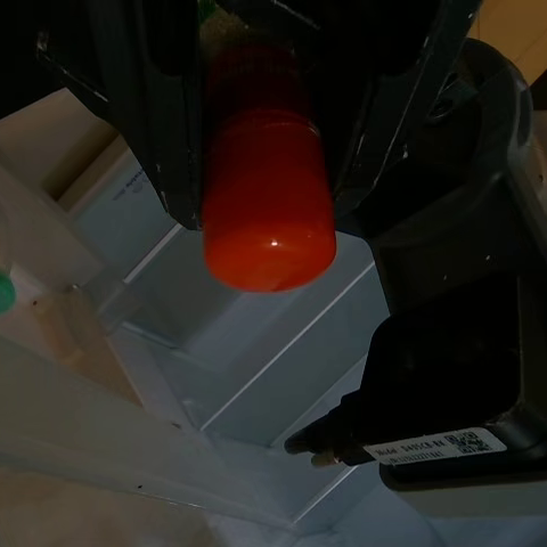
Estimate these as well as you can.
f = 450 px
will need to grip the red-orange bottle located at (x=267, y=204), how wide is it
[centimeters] 2.1 cm, roughly.
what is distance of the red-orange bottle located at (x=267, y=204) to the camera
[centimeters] 7.6 cm from the camera.
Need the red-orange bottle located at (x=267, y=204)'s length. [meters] 0.046 m or so.
